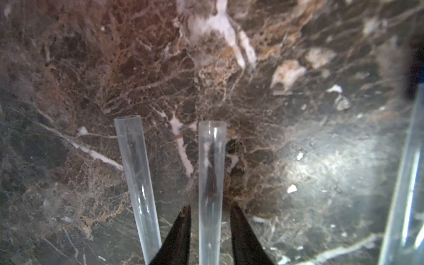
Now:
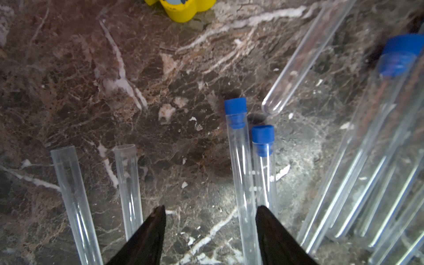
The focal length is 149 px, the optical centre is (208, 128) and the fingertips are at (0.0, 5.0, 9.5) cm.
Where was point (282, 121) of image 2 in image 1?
out of view
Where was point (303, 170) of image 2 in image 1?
out of view
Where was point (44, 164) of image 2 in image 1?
[102, 135]
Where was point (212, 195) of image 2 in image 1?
[335, 211]
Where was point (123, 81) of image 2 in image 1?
[220, 19]
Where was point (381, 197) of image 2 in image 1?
out of view
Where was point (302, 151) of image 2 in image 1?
out of view
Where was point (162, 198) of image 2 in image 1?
[253, 200]
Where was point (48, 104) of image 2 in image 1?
[108, 55]
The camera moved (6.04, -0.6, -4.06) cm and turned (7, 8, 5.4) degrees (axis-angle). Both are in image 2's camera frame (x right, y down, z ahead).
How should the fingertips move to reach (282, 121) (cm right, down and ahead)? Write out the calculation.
In image 1: out of view, so can't triangulate
Depth by eye ≈ 11.4 cm
Right of the camera = (x − centre x) × depth / focal length = (282 − 208) × 11.4 / 149 = 5.7 cm
Down from the camera = (y − centre y) × depth / focal length = (121 − 128) × 11.4 / 149 = -0.5 cm
Offset = (right, down, depth) − fingertips = (5.7, -0.5, 11.4) − (0.0, 5.0, 9.5) = (5.7, -5.5, 1.9) cm
Between the fingers? no
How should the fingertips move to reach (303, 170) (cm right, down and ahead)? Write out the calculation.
In image 1: out of view, so can't triangulate
Depth by eye ≈ 11.7 cm
Right of the camera ≈ 7.5 cm
Down from the camera ≈ 3.1 cm
Offset = (right, down, depth) − fingertips = (7.5, 3.1, 11.7) − (0.0, 5.0, 9.5) = (7.5, -1.9, 2.2) cm
Between the fingers? no
